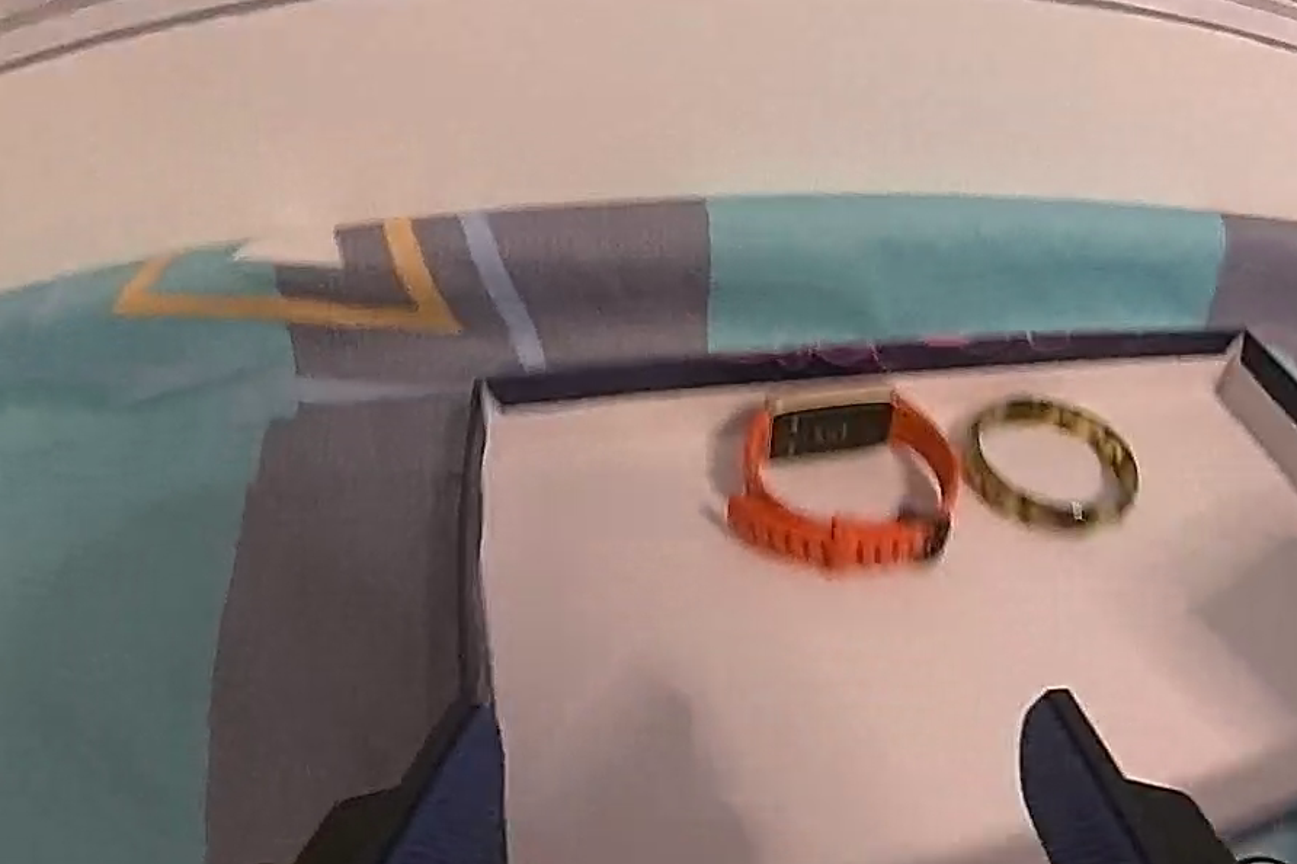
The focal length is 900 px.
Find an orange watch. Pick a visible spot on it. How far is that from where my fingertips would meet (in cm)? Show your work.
Where the fingertips would meet: pixel (756, 710), depth ≈ 13.1 cm
Orange watch: pixel (826, 428), depth ≈ 28.2 cm
Forward = object depth - fingertip depth = 28.2 - 13.1 = 15.1 cm
Right of the fingertips ≈ 2.2 cm
Down from the fingertips ≈ -5.0 cm
Distance = √(forward² + right² + down²) = √(15.1² + 2.2² + (-5.0)²) = 16.1 cm
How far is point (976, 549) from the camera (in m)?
0.27
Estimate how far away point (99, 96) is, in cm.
24.8
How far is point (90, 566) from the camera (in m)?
0.23
